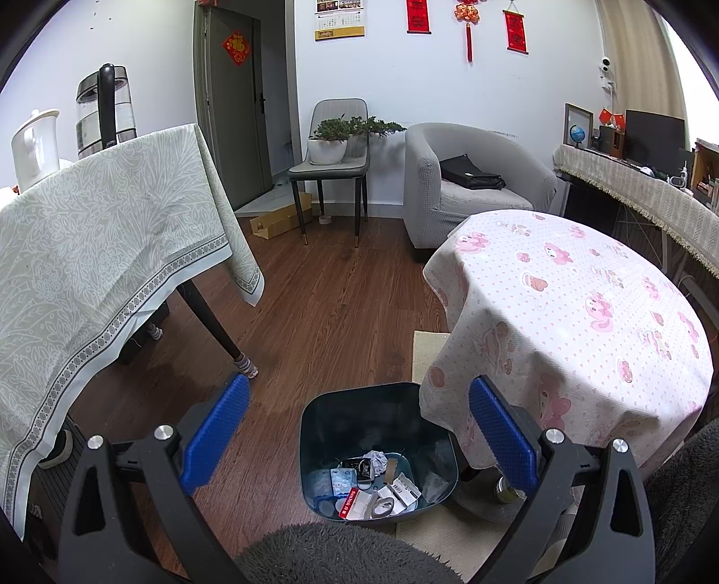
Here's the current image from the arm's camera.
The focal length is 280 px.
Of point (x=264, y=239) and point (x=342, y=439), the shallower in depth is point (x=342, y=439).
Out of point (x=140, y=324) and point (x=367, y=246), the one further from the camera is point (x=367, y=246).
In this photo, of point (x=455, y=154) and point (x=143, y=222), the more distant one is point (x=455, y=154).
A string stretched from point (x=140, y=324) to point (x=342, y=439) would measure 46.7 cm.
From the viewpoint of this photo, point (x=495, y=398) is 8.7 cm away.
